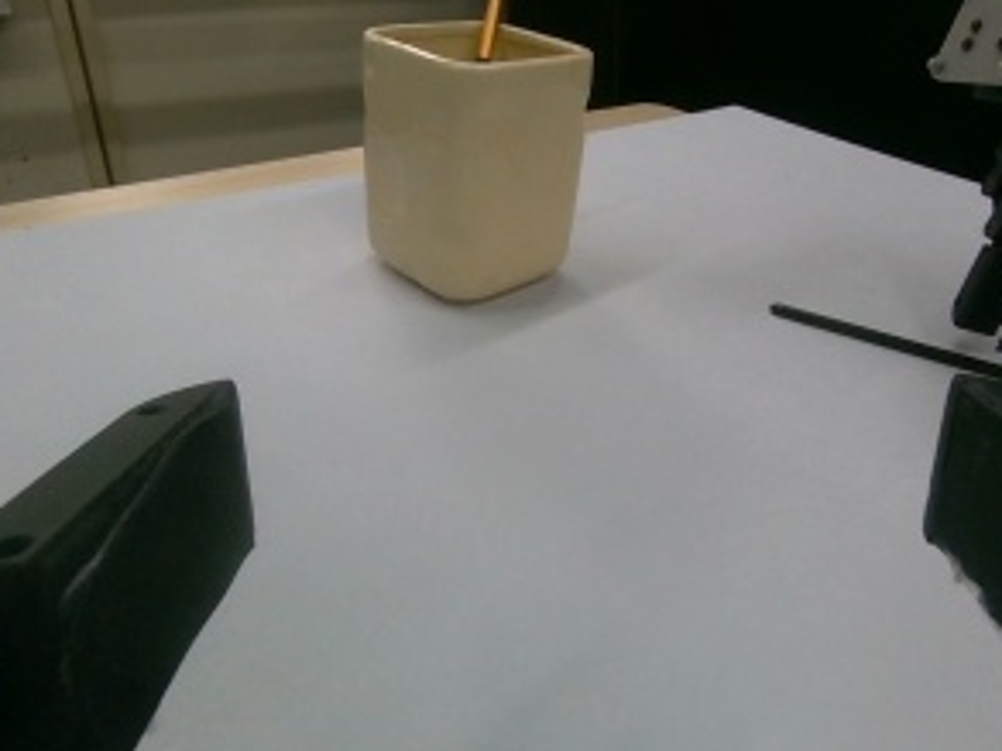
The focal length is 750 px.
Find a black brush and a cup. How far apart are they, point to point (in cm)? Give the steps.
Black brush: pixel (924, 351), depth ≈ 34.4 cm
Cup: pixel (475, 156), depth ≈ 30.3 cm
Difference across the image ≈ 22.2 cm
Depth difference = 34.4 - 30.3 = 4.1 cm
Straight-line distance = sqrt(difference across the image^2 + depth difference^2) = sqrt(22.2^2 + 4.1^2) = 22.6 cm
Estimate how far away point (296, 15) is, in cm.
148.0
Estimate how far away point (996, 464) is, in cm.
7.4
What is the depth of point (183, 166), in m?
1.469
